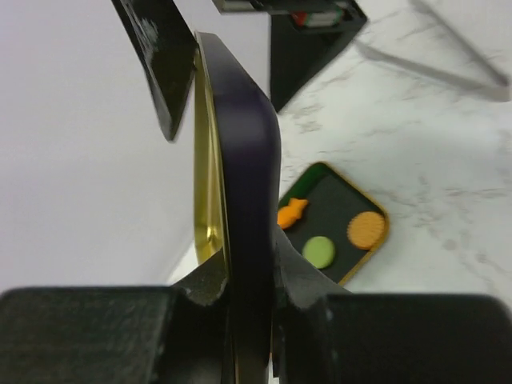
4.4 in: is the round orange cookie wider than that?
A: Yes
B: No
B

